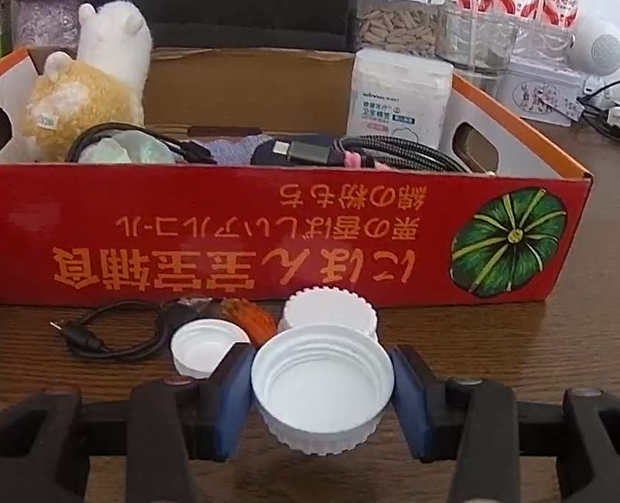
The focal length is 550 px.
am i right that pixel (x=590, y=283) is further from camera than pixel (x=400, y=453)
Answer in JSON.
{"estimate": true}
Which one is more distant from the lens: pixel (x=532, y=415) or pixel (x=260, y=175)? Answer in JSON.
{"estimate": "pixel (x=260, y=175)"}
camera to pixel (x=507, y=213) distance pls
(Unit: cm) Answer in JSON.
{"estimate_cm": 22.6}
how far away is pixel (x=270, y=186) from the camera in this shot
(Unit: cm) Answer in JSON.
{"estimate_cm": 20.2}
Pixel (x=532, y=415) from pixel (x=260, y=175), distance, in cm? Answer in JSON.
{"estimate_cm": 13.3}
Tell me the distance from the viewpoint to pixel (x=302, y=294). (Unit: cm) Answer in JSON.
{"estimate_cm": 22.6}
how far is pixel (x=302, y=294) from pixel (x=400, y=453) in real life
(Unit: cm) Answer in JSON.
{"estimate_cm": 7.8}
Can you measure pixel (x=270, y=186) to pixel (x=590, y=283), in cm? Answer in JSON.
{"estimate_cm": 19.9}
